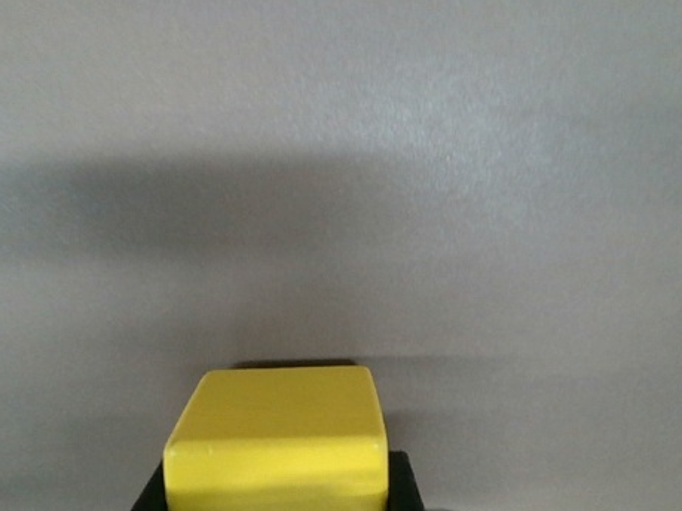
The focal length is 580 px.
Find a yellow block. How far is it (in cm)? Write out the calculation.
Pixel: (275, 453)
Endpoints: (167, 496), (385, 496)
Size in pixels = 385 - 167 = 218 px
Real size ≈ 4.8 cm
Depth = focal length · real size / size in pixels = 580 · 4.8 / 218 = 12.8 cm
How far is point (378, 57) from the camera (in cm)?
16.1
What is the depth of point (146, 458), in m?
0.179
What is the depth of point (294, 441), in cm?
12.6
